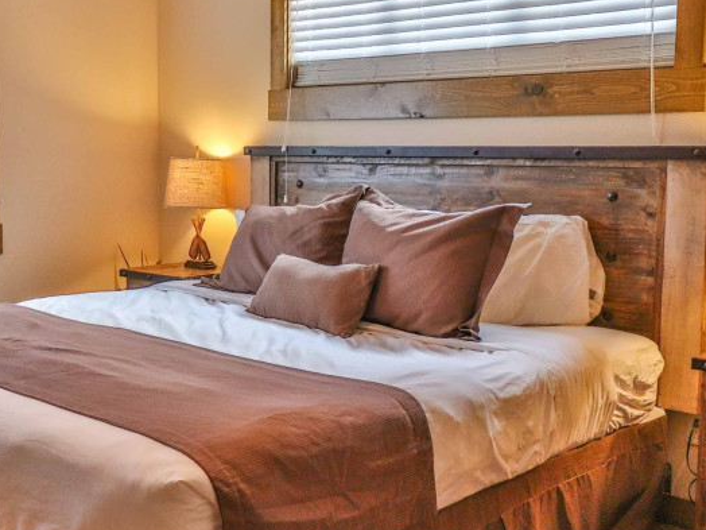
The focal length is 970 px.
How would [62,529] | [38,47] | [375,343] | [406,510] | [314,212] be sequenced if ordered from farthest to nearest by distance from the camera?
[38,47] > [314,212] > [375,343] > [406,510] > [62,529]

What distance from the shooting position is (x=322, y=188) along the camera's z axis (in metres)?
4.16

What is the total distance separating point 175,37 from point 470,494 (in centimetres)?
320

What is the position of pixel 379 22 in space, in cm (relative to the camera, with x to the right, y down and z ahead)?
(11, -102, 406)

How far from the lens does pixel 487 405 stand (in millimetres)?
2503

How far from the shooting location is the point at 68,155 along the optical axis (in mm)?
4587

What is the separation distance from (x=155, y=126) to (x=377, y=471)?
3.26m

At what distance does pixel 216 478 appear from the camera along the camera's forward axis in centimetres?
181

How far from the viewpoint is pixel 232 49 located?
15.1 ft

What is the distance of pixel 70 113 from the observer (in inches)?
180

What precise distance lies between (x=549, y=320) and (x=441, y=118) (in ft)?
3.29

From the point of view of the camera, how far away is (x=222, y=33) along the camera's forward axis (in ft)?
15.2

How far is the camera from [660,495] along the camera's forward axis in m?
3.28

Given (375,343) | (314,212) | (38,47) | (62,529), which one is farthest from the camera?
(38,47)

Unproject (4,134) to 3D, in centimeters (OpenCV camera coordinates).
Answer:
(-158, -59, 431)

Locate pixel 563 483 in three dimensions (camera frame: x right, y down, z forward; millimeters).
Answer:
(598, 621, 2813)

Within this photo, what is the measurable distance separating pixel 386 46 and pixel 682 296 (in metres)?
1.61

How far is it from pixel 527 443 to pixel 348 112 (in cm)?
194

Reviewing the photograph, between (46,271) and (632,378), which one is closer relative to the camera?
(632,378)

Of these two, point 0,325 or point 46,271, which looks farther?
point 46,271

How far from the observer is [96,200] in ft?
15.6

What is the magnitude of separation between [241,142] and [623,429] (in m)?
2.33
